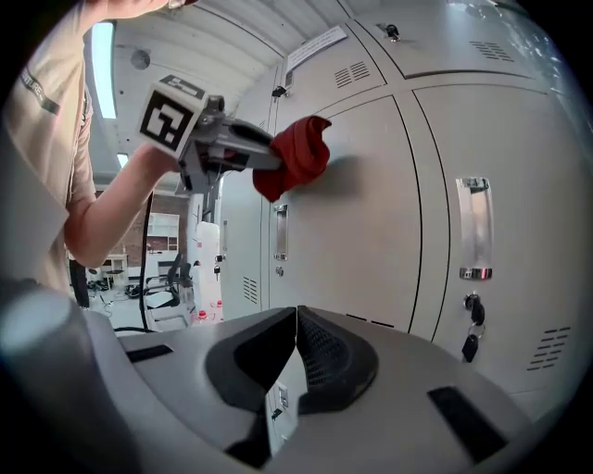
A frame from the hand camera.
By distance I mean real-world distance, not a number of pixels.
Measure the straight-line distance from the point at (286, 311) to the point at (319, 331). ~0.030 metres
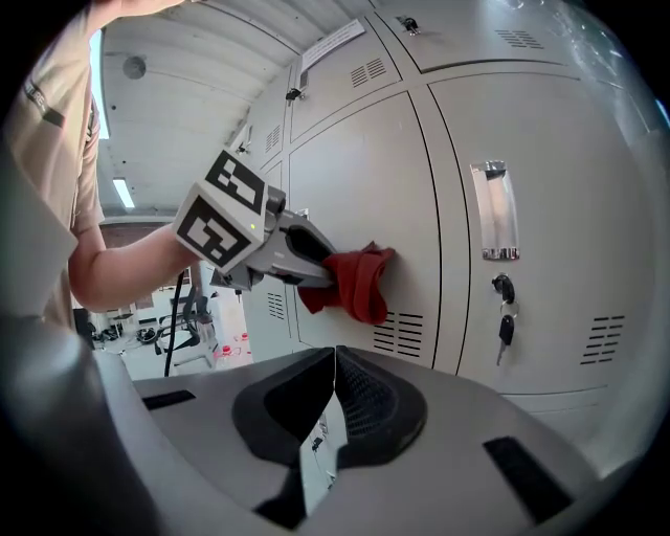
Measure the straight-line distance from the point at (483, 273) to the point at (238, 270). ~0.248 metres
